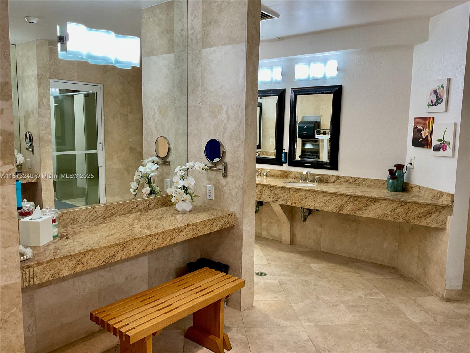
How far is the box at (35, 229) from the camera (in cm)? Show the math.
Edge pixels: (19, 231), (52, 231)
Real size ~ 19.4 cm
Apparent size = 52 - 19 = 33 px
Focal length ~ 390 px
Depth = focal length * real size / apparent size = 390 * 19.4 / 33 = 229.3 cm
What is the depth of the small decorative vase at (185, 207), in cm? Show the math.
Edge pixels: (175, 206), (192, 206)
Real size ~ 14.4 cm
Apparent size = 192 - 175 = 17 px
Depth = focal length * real size / apparent size = 390 * 14.4 / 17 = 330.4 cm
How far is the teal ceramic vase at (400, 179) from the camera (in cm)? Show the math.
Edge pixels: (399, 164), (399, 191)
Real size ~ 29.3 cm
Apparent size = 191 - 164 = 27 px
Depth = focal length * real size / apparent size = 390 * 29.3 / 27 = 423.2 cm
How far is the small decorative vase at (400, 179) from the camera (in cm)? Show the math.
Edge pixels: (399, 164), (399, 191)
Real size ~ 29.2 cm
Apparent size = 191 - 164 = 27 px
Depth = focal length * real size / apparent size = 390 * 29.2 / 27 = 421.8 cm
